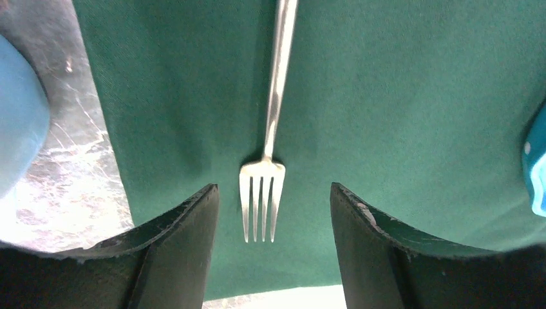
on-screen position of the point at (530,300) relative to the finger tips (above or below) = below
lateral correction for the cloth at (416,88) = right
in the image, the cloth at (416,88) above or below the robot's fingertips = above
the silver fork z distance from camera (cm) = 16
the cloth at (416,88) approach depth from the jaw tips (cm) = 4
